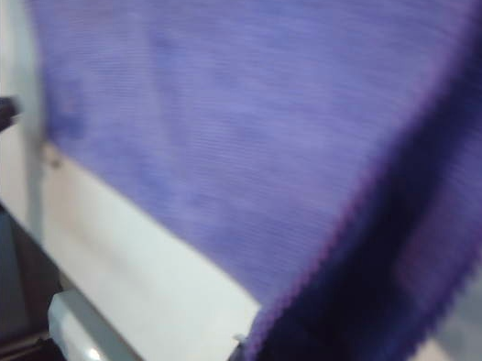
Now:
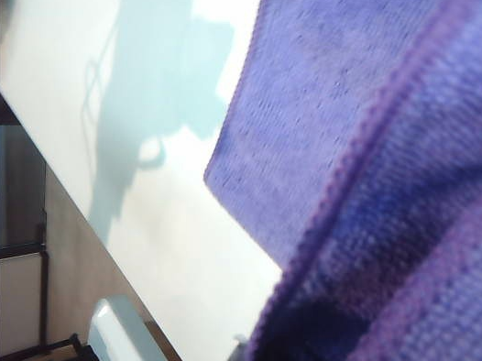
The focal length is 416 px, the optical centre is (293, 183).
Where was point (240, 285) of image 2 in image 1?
[99, 215]
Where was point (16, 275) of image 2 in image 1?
hidden
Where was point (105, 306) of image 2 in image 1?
[57, 301]
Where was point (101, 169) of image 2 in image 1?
[22, 179]
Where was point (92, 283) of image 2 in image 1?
hidden
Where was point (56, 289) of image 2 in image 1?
hidden
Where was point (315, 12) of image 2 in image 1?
out of view
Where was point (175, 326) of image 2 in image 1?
[84, 279]
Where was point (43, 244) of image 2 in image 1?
hidden
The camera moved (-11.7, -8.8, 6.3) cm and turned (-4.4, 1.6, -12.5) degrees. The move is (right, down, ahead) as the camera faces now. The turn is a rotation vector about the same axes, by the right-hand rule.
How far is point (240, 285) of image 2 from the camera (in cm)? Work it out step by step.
In image 1: (99, 215)
Lens distortion: small
Corrected for the turn = (99, 215) rotated by (4.4, -1.6, 12.5) degrees = (86, 139)
Shift in x = 86 - 240 = -154 px
Pixels from centre = 86 - 293 = -207 px
Depth = (focal length · move right - pixels from centre · move ahead) / shift = (416 · (-11.7) - (-207) · 6.3) / (-154) = (-4867.2 - (-1304.1)) / (-154) = -3563.1 / (-154) = 23.1 cm
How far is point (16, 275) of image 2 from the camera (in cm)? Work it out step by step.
In image 1: hidden, so can't triangulate
Estimated depth ≈ 353.3 cm
